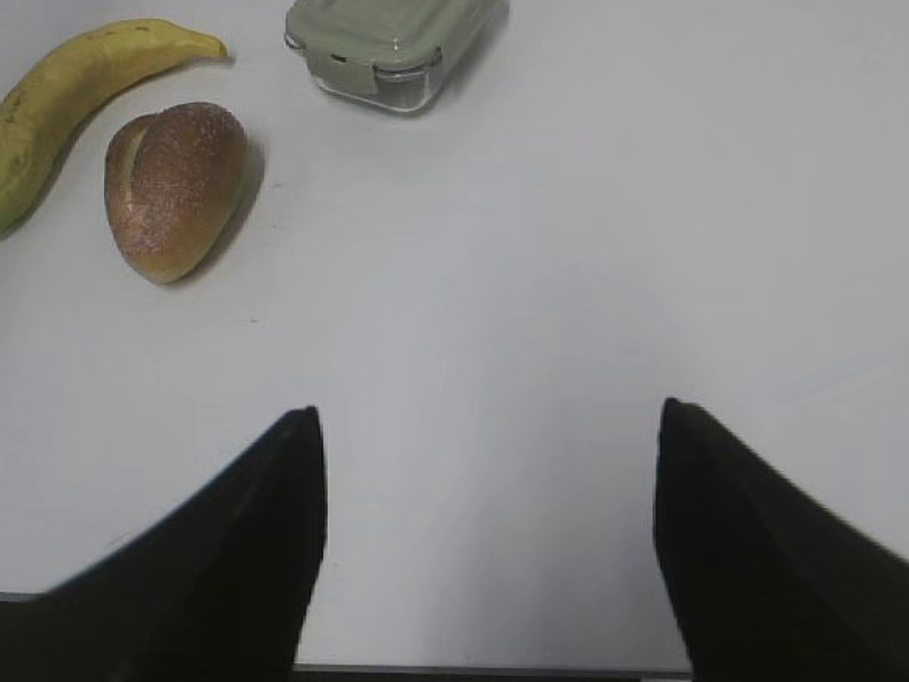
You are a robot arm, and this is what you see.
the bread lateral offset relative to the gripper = Left 6.0 inches
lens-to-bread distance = 15.0 inches
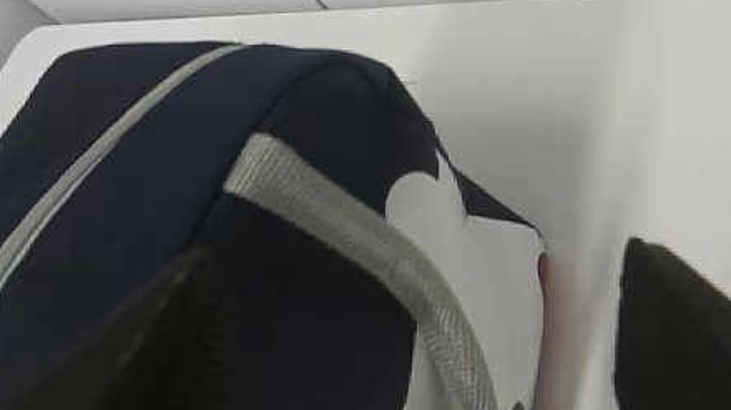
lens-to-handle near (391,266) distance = 9.1 inches
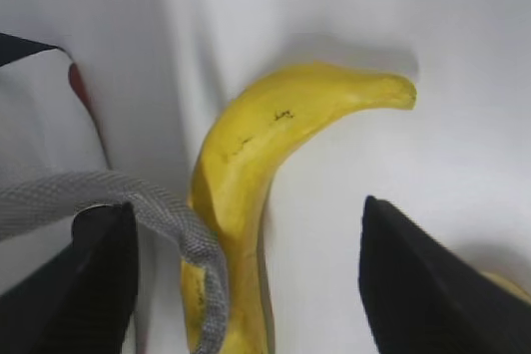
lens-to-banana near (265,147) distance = 8.4 inches
